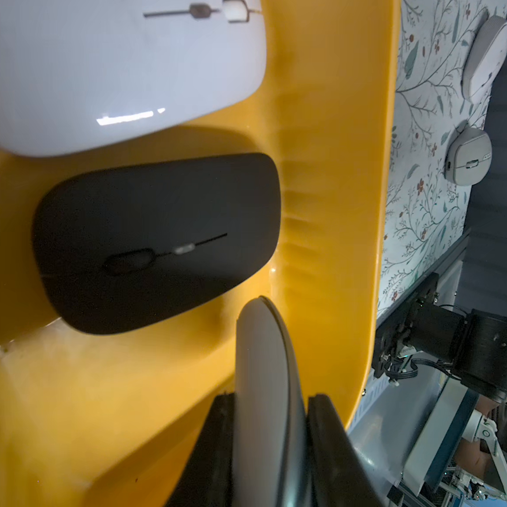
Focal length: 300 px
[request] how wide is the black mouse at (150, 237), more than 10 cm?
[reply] no
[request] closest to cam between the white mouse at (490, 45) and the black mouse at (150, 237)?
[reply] the black mouse
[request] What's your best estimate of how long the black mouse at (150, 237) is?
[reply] 10.0 cm
